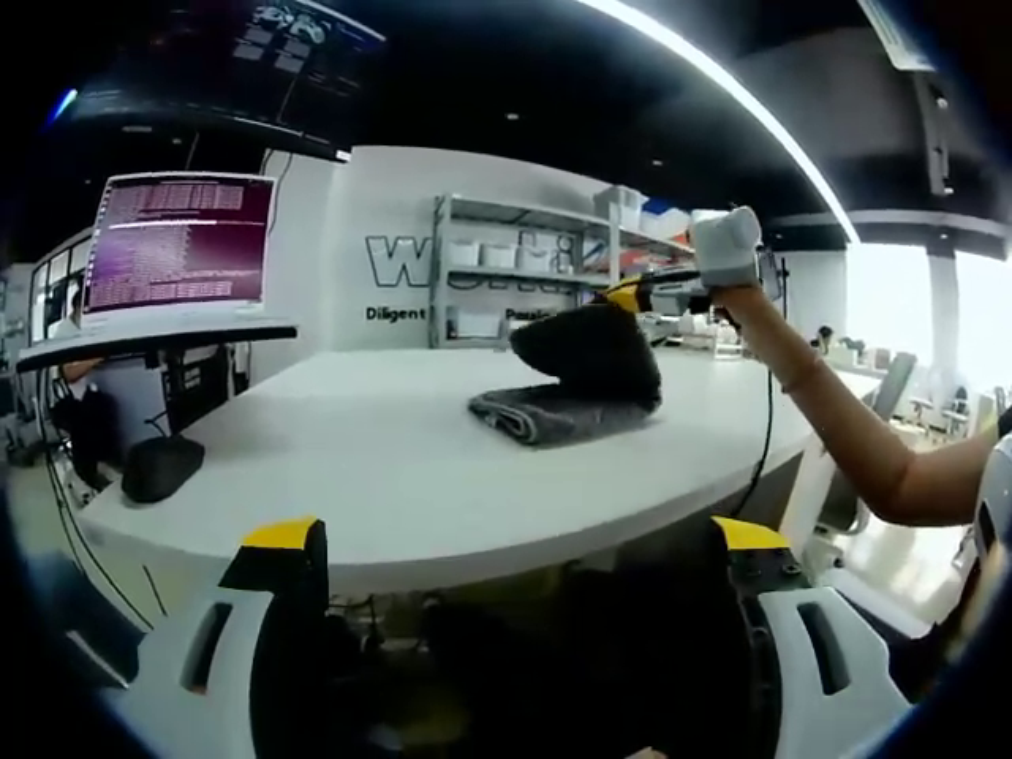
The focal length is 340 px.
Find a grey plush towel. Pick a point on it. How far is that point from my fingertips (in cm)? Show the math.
Where the fingertips would meet: at (506, 507), depth ≈ 12.4 cm
Grey plush towel: at (543, 415), depth ≈ 32.6 cm
Ahead = object depth - fingertip depth = 32.6 - 12.4 = 20.2 cm
Right of the fingertips ≈ 3.2 cm
Down from the fingertips ≈ -1.5 cm
Straight-line distance = √(ahead² + right² + down²) = √(20.2² + 3.2² + (-1.5)²) = 20.5 cm
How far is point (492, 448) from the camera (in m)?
0.31
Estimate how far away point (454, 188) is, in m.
2.78
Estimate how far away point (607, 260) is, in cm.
340.6
